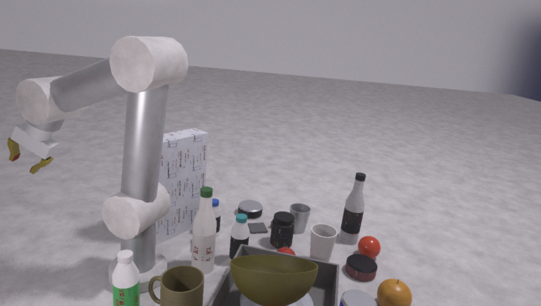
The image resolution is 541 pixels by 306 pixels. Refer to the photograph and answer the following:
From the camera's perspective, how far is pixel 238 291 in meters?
0.910

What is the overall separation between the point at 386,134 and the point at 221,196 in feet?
5.127

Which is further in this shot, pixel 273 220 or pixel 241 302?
pixel 273 220

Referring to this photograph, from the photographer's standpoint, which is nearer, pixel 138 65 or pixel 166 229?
pixel 138 65

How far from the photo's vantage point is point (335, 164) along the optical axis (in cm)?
188.0

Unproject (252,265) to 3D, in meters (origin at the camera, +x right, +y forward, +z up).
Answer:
(-0.043, 0.879, -0.268)

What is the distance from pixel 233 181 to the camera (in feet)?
5.070

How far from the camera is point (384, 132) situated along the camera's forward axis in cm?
261.3

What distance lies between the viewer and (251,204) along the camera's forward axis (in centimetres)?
128.8

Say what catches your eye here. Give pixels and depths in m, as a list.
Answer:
- bottle (238,234): 0.977 m
- can (361,267): 1.003 m
- ball (369,247): 1.076 m

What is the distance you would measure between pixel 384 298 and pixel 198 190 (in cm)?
60.3

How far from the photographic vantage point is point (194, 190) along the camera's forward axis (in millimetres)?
1125

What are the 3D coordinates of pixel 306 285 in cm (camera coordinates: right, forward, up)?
(7.2, 74.3, -26.6)

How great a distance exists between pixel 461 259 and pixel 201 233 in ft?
2.679

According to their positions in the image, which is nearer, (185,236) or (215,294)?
(215,294)

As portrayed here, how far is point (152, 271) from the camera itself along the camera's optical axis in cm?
90.0

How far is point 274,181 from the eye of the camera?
1590 millimetres

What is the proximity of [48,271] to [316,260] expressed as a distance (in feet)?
2.182
